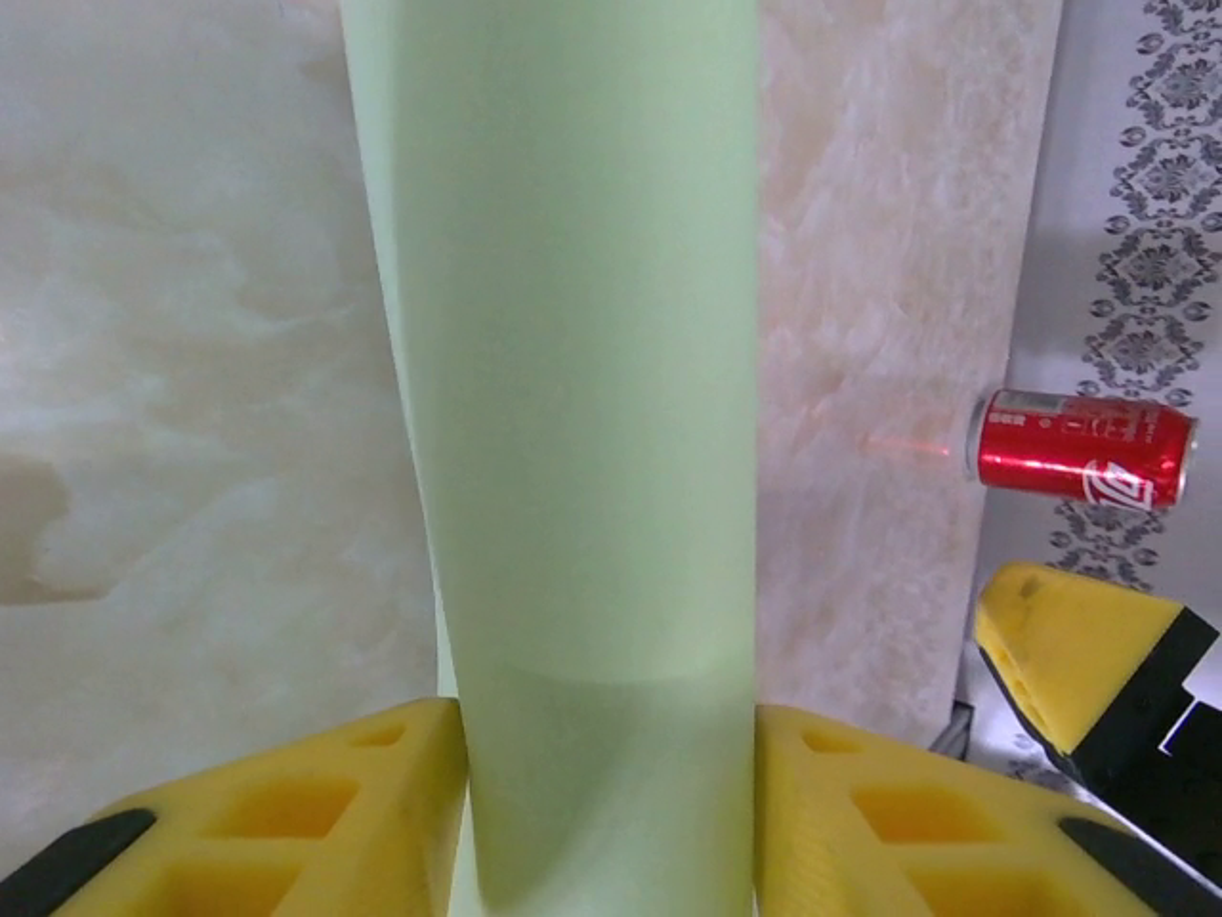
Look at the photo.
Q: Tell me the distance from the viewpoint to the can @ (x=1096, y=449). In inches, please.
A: Somewhere near 17.4 in.
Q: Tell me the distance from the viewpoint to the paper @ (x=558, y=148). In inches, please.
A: Somewhere near 2.4 in.
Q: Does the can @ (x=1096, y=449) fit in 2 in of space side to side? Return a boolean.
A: False
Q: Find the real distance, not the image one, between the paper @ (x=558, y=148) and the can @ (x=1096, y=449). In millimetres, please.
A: I get 484 mm.
